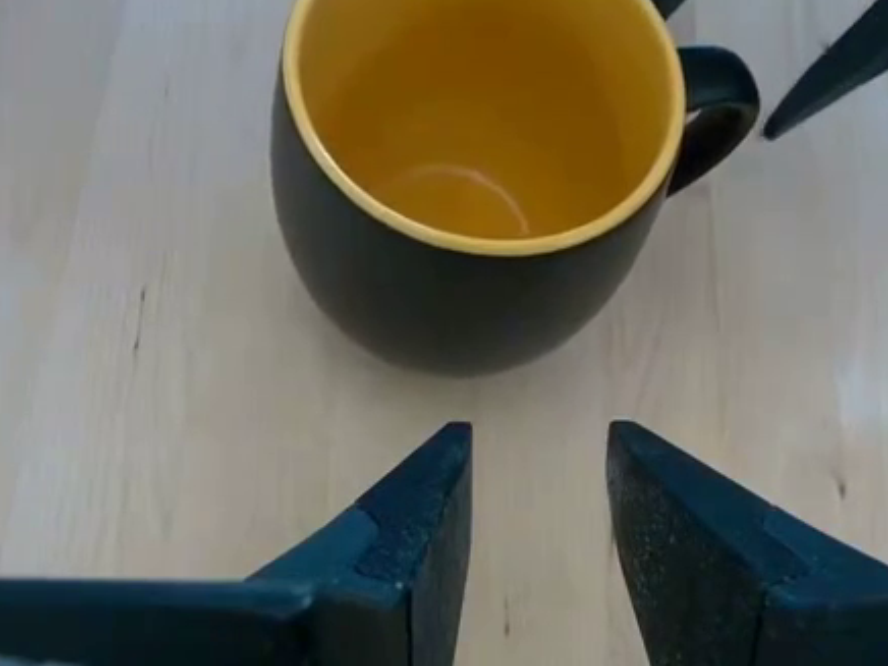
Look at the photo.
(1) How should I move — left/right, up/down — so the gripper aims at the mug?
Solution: 0.008 m left / 0.039 m up
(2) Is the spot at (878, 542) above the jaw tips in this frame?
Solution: No
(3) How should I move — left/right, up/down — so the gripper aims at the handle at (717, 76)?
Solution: 0.051 m right / 0.059 m up
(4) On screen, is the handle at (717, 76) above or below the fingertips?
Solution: Above
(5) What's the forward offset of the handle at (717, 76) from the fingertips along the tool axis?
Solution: About 0.081 m
